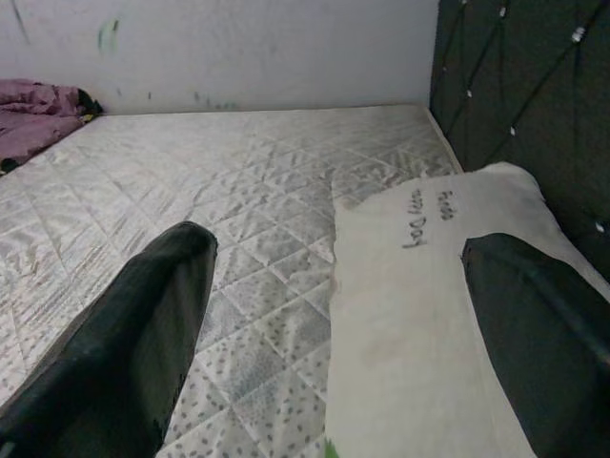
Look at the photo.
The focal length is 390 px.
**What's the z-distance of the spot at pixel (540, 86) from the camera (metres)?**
Roughly 0.592 m.

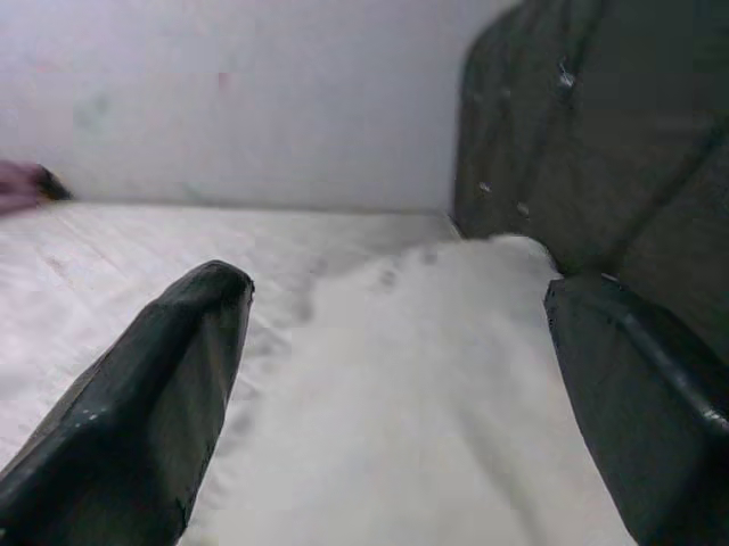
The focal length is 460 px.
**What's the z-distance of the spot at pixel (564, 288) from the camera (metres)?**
Roughly 0.099 m.

